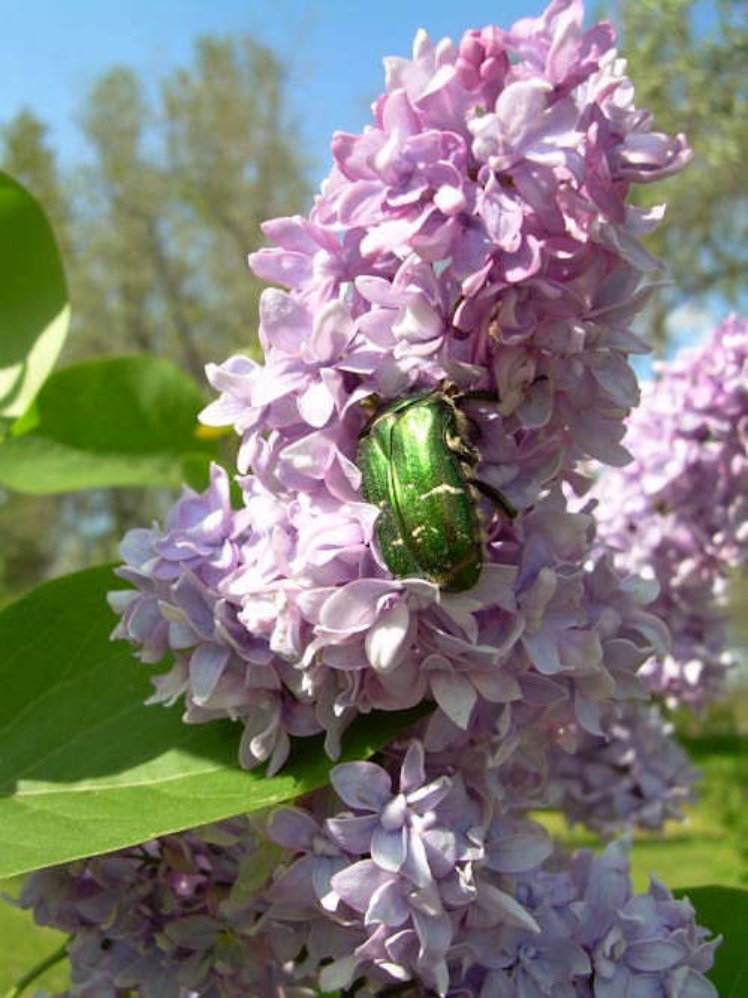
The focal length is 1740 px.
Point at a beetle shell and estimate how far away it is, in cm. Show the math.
Location: (424, 490)
Endpoints: (406, 395), (445, 588)
Apparent size = √((445 − 406)² + (588 − 395)²) = 197 px
True size ≈ 1.9 cm
Distance = focal length × true size ÷ apparent size = 1740 × 1.9 ÷ 197 = 16.8 cm
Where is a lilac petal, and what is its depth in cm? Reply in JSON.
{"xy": [353, 605], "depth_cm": 16.8}
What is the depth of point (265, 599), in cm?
17.4
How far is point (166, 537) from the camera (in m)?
0.19
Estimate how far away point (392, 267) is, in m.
0.17
